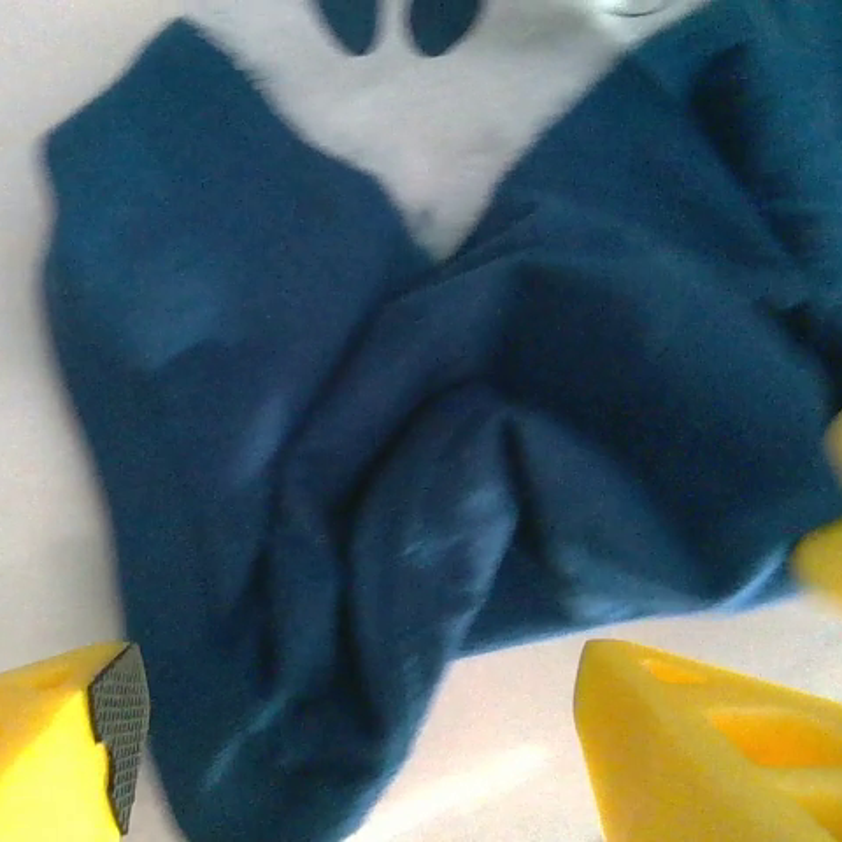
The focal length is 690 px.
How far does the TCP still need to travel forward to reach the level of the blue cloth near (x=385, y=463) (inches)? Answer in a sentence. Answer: Measured along the approach axis, the fingertips are short of the blue cloth near (x=385, y=463) by 3.3 inches.
